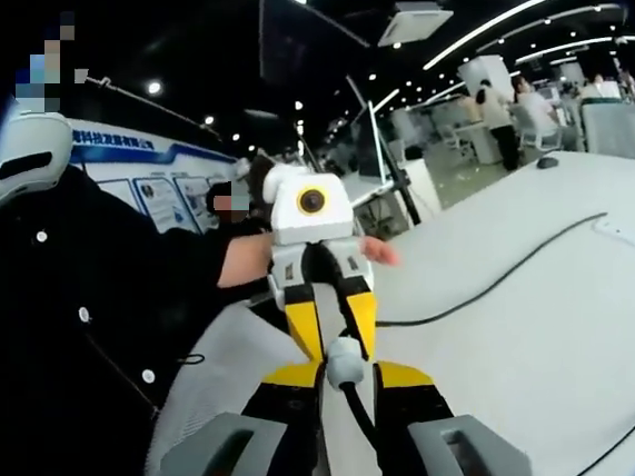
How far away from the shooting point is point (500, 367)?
0.17 metres

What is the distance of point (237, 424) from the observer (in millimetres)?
52

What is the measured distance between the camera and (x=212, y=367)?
26.1 centimetres

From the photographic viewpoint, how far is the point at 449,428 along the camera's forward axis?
0.137 feet

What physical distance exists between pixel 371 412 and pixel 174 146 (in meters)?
2.98

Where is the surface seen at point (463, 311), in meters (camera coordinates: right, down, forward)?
(0.213, 0.108, 0.287)

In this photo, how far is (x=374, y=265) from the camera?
0.57 meters

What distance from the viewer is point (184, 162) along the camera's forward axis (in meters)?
2.39

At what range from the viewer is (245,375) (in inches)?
11.05

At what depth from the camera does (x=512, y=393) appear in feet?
0.45

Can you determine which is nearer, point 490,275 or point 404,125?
point 490,275

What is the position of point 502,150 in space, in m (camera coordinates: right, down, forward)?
(2.581, -1.300, 2.420)

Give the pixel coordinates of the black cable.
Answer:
(359, 409)

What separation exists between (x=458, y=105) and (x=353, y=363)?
5.93 metres

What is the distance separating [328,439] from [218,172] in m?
3.54

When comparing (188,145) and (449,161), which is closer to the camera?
(188,145)

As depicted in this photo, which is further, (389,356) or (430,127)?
(430,127)

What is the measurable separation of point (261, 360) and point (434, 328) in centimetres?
26.5
